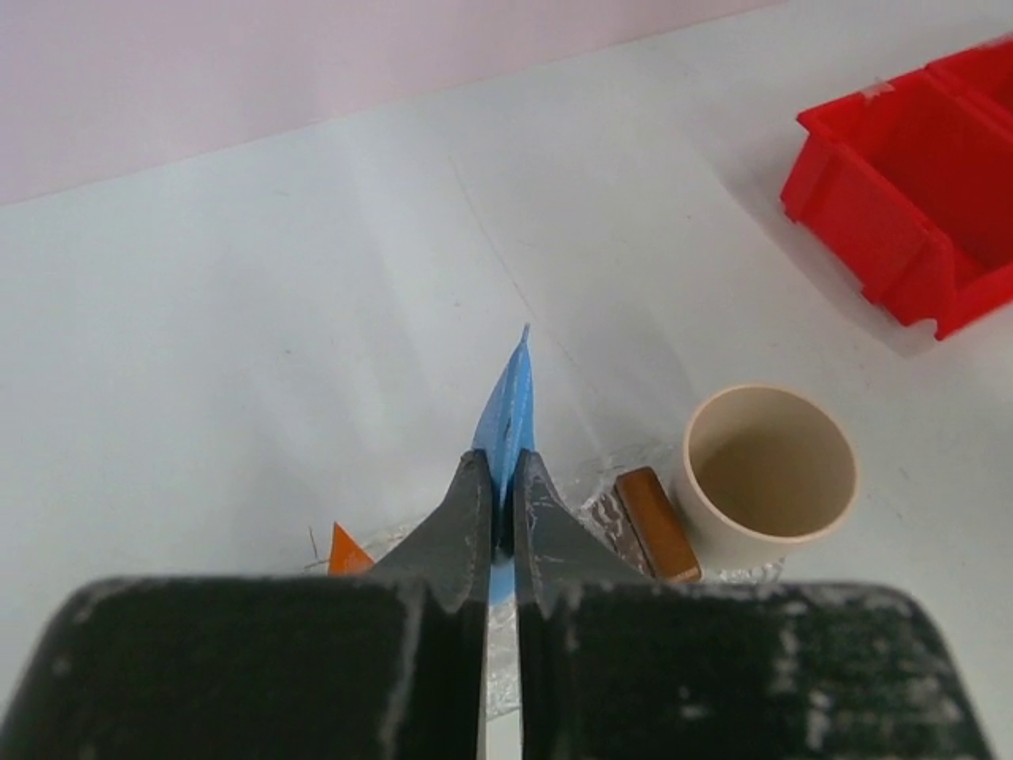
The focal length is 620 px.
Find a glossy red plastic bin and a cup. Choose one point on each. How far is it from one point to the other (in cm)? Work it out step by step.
Glossy red plastic bin: at (909, 228), depth: about 39.6 cm
Cup: at (768, 467), depth: about 33.4 cm
Offset across the image: about 18.8 cm
Depth offset = 39.6 - 33.4 = 6.2 cm
Distance = sqrt(offset across the image^2 + depth offset^2) = sqrt(18.8^2 + 6.2^2) = 19.8 cm
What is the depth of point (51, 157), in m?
0.508
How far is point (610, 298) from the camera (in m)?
0.460
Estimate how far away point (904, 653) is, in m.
0.033
